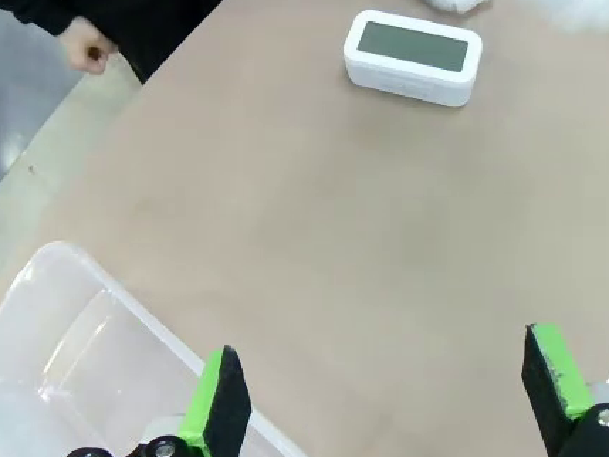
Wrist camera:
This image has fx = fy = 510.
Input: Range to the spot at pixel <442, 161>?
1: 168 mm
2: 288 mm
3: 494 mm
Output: 3
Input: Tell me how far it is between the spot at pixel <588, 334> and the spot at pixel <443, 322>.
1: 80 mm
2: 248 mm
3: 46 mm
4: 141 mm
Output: 4
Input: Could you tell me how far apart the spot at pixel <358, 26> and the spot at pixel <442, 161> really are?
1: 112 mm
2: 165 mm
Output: 2
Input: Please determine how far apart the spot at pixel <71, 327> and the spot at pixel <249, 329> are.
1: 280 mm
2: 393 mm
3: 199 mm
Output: 3
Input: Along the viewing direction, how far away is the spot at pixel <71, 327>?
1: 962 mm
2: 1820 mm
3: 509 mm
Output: 3
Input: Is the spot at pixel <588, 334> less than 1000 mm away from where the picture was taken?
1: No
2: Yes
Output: 2
